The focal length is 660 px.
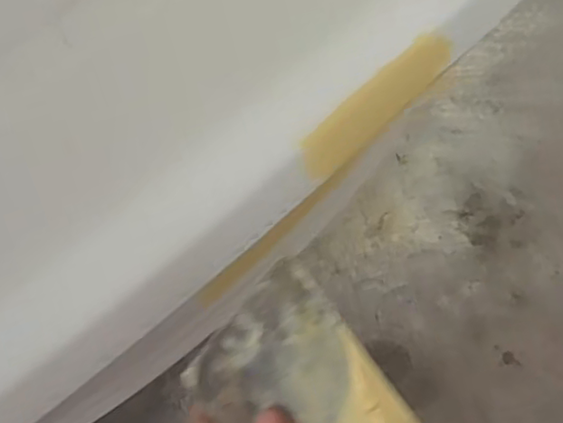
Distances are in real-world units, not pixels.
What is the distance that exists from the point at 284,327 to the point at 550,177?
1583 millimetres

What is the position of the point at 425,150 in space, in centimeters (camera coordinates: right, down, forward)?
(37.8, -15.7, 171.7)

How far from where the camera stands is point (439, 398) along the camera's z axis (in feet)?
5.11

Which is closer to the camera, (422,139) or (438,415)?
(438,415)

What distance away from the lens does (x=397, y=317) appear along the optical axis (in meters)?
1.59

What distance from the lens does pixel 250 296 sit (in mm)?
321

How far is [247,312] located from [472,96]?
5.179 feet

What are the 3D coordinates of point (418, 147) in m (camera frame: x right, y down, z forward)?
(0.359, -0.167, 1.719)

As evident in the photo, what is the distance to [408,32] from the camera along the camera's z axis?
478 millimetres

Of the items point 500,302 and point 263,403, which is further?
point 500,302

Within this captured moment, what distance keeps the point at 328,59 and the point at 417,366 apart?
1224 mm

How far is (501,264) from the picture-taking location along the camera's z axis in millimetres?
1637

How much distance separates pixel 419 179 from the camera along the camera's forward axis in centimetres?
170.0

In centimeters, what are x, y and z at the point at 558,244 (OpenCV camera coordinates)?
(73.2, 8.6, 171.0)

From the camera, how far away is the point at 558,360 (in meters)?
1.57

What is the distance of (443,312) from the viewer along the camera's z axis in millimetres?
1610

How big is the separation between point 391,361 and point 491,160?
22.97 inches

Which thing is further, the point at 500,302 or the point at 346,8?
the point at 500,302

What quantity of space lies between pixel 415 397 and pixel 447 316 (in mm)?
213

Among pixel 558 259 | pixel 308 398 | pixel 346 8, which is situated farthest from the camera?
pixel 558 259

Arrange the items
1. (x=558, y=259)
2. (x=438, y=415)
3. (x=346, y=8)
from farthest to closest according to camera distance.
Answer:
(x=558, y=259) > (x=438, y=415) > (x=346, y=8)

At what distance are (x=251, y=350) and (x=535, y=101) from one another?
1.63 metres

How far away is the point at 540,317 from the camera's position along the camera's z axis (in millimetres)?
1604
